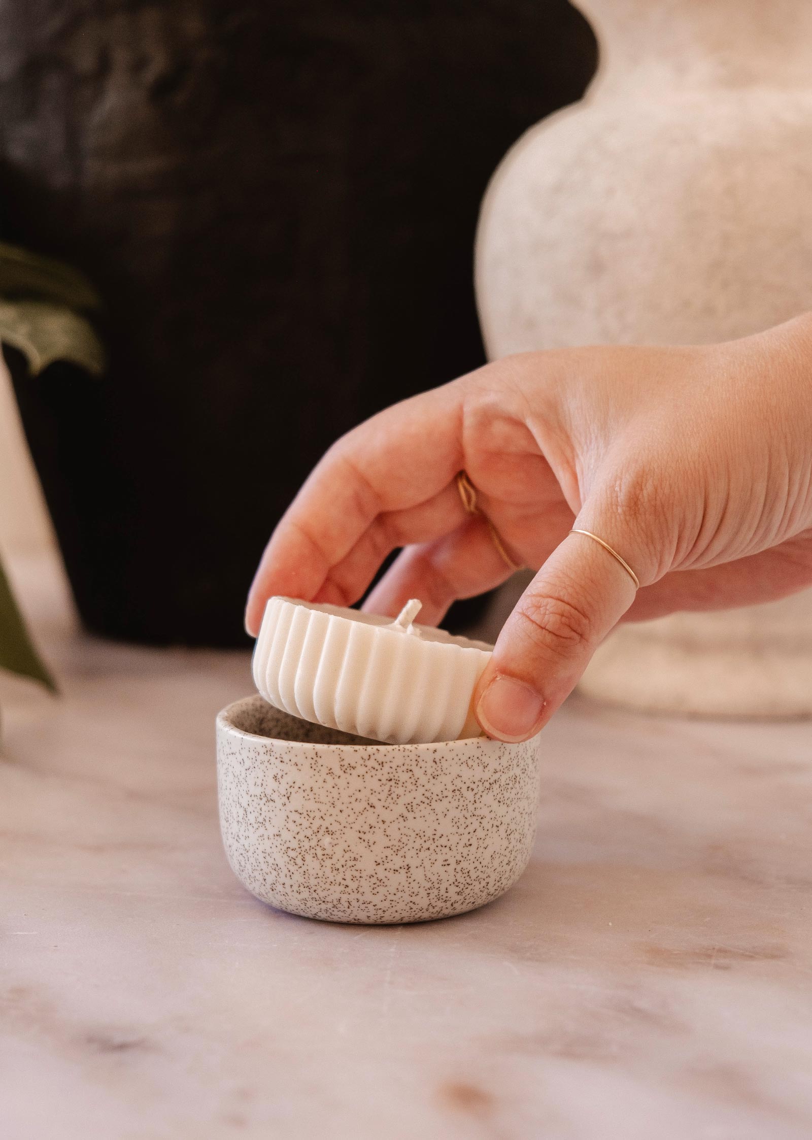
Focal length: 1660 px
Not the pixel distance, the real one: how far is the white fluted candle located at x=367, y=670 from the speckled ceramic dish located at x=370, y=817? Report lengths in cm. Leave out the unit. 3.6
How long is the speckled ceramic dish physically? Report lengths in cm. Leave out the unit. 7.8
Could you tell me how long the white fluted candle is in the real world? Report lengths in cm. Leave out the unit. 5.6
